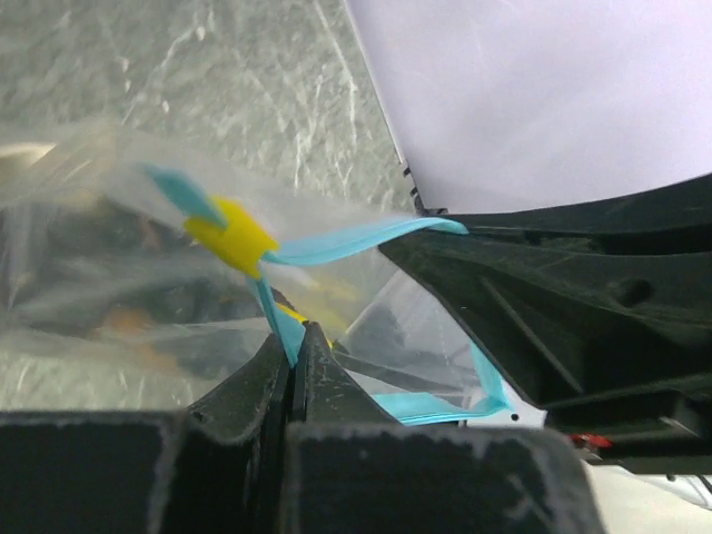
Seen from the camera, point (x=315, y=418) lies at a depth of 7 cm.
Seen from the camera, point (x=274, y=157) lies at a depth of 45 cm.
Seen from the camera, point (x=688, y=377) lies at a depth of 12 cm.
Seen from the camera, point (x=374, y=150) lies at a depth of 57 cm.
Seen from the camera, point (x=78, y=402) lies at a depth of 32 cm.
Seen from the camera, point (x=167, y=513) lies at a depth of 3 cm.
